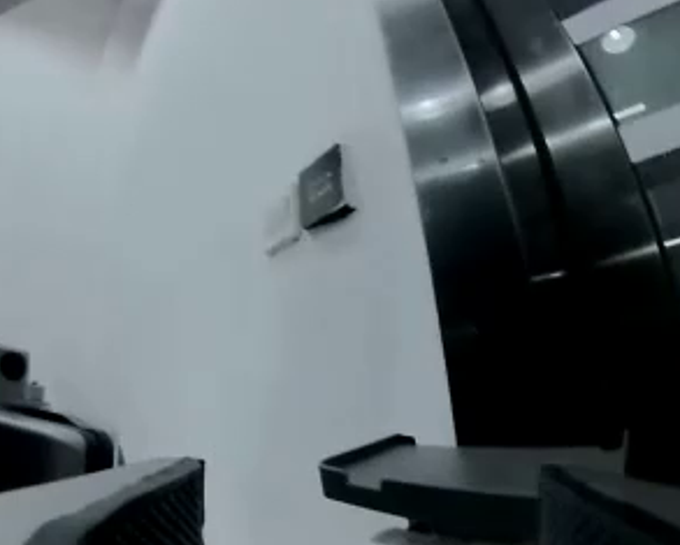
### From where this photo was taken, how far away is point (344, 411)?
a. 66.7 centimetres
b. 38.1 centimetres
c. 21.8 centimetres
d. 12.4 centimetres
b

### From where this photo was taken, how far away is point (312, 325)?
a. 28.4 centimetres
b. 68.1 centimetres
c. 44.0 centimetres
c

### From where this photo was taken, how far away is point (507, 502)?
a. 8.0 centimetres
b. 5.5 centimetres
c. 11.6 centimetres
c

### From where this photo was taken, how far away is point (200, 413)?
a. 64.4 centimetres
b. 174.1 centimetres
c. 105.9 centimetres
a

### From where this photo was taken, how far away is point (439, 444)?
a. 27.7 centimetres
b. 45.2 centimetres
a

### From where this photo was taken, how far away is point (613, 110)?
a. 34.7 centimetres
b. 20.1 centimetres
a

